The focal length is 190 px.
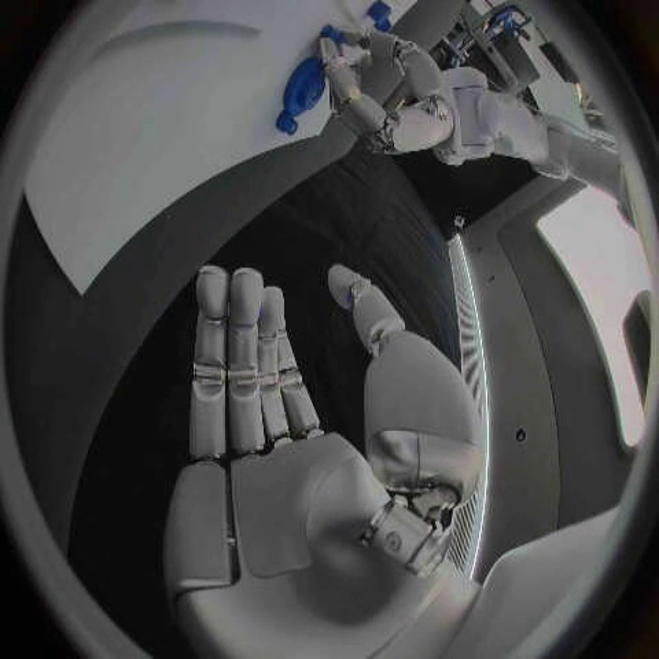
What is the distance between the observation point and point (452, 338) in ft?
5.33

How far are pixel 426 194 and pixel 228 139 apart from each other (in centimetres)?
345.4

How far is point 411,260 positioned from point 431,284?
36.1 centimetres

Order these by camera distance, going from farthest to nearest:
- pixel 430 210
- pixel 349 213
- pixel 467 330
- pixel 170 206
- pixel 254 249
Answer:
pixel 430 210 > pixel 467 330 > pixel 349 213 > pixel 254 249 > pixel 170 206

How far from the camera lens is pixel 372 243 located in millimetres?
1120

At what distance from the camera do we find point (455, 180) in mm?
2196

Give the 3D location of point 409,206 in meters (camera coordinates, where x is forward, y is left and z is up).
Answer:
(1.928, -1.022, 1.172)

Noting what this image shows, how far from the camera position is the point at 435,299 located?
156.7 cm

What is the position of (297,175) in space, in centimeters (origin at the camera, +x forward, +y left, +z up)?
(37.0, 6.4, 28.2)

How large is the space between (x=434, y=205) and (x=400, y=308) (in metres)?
2.60

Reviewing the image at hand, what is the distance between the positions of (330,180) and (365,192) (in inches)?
15.34

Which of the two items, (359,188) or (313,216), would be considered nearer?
(313,216)

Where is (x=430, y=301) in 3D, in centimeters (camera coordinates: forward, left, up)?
(146.8, -92.0, 18.5)

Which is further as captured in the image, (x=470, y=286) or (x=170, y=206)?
(x=470, y=286)

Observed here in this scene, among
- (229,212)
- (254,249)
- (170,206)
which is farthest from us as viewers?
(254,249)

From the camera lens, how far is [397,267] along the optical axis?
1.24 meters

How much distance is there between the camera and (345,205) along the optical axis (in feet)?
3.49

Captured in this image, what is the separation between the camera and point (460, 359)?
5.493 feet

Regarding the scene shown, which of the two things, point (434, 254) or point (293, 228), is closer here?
point (293, 228)

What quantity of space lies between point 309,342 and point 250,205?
46.4cm

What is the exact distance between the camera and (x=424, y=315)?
1315 mm

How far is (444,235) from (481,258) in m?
0.97

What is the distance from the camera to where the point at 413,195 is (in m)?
2.25
